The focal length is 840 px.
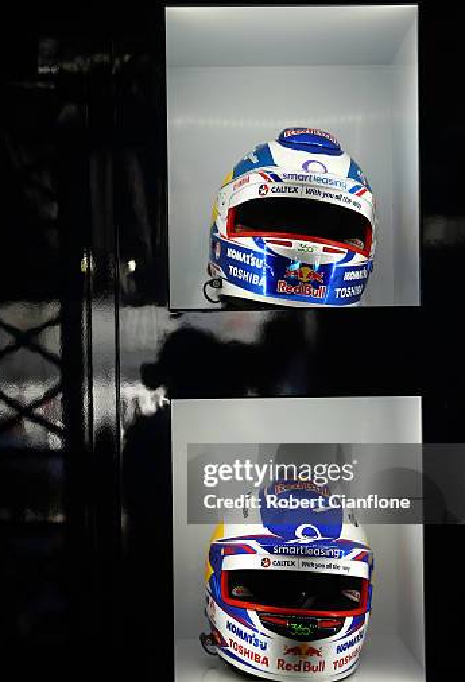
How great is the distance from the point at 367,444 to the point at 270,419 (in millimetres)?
178

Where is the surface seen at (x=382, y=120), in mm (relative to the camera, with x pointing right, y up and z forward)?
(280, 412, 1573)

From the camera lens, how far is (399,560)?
1.49 m

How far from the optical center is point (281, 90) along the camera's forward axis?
5.18 feet

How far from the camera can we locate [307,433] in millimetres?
1504

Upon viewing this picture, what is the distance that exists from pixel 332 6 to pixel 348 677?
1.10 m

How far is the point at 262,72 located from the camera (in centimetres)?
158

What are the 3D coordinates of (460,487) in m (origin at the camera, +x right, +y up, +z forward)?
(0.37, -0.24, 1.35)

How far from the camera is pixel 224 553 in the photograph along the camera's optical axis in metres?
1.42

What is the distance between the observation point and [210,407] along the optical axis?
1499mm

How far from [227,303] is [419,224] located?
35cm

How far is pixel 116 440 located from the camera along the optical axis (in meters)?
1.36

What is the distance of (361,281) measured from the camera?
145 cm

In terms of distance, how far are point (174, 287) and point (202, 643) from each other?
614mm

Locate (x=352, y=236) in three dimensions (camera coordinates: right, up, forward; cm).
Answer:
(20, 18, 144)

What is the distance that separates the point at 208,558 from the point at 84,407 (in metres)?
0.35

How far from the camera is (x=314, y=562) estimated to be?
4.57 feet

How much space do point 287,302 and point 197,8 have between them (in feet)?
1.64
